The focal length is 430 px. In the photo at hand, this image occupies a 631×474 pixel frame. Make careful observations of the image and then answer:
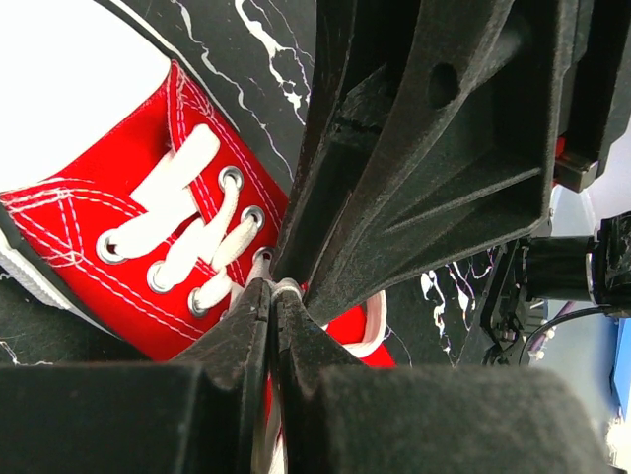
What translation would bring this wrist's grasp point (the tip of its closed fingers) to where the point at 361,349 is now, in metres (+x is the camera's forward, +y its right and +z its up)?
(0.020, 0.033, -0.025)

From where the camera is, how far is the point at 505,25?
3.67 inches

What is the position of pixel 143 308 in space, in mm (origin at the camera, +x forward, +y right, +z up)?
(117, -49, -20)

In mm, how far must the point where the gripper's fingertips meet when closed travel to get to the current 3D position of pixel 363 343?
46

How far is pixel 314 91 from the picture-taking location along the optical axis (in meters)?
0.129

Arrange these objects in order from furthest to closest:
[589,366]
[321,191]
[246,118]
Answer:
1. [589,366]
2. [246,118]
3. [321,191]

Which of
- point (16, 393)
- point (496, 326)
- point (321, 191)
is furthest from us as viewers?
point (496, 326)

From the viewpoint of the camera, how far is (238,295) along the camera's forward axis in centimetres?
14.3

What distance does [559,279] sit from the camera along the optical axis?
408 mm

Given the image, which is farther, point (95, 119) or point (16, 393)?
point (95, 119)

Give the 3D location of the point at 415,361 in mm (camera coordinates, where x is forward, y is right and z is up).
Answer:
(302, 69, -87)

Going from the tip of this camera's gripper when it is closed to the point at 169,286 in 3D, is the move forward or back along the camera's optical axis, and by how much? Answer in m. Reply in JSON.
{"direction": "back", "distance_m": 0.027}

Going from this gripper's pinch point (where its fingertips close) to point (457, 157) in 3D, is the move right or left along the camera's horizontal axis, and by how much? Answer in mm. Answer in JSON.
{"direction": "right", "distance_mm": 55}

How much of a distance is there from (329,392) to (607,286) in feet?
1.370

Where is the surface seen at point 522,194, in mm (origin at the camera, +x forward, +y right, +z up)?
(133, 62, 13)

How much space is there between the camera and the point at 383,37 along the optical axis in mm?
117

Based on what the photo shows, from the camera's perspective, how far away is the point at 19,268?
0.107 meters

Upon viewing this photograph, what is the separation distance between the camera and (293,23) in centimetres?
23.0

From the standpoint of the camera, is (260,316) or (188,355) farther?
(260,316)

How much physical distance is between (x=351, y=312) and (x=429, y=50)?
0.339 feet

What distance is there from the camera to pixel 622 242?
14.52 inches

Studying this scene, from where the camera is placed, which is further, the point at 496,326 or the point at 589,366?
the point at 589,366

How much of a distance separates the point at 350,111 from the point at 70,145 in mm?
76

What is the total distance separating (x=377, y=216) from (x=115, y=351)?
0.353 ft

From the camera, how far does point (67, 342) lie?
5.49 inches

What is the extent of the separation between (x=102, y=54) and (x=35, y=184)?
40mm

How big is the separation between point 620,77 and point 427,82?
50 millimetres
